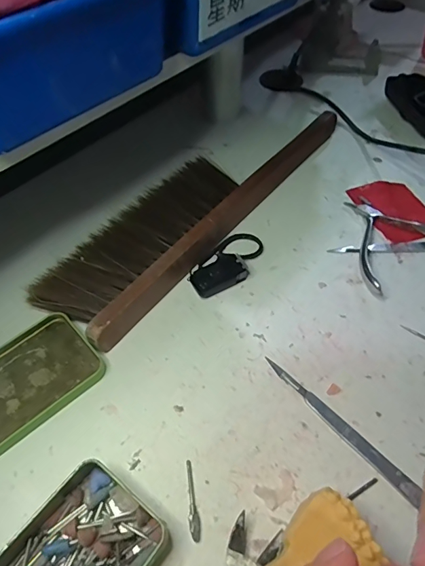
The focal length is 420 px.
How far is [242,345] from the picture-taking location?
0.317m

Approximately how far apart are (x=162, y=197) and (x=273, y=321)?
0.533ft

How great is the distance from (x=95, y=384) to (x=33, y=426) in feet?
0.156

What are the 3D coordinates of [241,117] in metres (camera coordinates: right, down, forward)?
(0.036, -0.206, 0.518)

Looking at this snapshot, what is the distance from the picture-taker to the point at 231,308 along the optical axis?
338 millimetres

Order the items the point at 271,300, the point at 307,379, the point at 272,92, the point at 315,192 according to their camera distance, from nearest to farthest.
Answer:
the point at 307,379, the point at 271,300, the point at 315,192, the point at 272,92

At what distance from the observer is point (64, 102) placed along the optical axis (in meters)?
0.243

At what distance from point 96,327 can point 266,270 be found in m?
0.151

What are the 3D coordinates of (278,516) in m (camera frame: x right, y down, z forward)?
(0.039, 0.138, 0.245)

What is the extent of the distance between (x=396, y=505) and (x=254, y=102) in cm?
46.6

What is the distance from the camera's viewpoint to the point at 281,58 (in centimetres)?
62.2

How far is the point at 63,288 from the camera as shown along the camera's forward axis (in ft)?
1.069

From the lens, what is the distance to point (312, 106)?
0.531 metres

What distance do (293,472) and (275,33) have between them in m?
0.777

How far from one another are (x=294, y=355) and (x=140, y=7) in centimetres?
24.8

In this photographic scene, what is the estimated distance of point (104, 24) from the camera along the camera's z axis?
0.230m

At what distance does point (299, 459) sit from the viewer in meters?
0.265

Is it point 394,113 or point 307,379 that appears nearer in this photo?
point 307,379

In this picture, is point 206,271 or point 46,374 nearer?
point 46,374

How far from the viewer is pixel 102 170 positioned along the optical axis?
47.8 centimetres

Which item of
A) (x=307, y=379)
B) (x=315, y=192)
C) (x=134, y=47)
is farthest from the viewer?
(x=315, y=192)

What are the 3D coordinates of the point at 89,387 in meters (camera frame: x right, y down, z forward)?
(-0.088, 0.075, 0.298)

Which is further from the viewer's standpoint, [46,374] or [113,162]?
[113,162]
